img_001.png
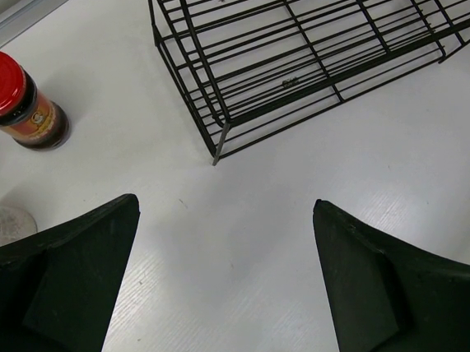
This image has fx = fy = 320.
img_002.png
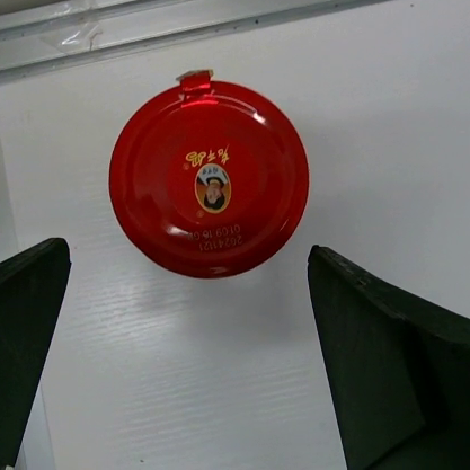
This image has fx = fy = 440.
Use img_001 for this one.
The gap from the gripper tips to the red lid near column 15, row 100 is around 257 mm.
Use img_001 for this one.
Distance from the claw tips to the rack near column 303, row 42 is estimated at 430 mm.
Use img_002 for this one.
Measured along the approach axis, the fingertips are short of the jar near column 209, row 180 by 14 mm.
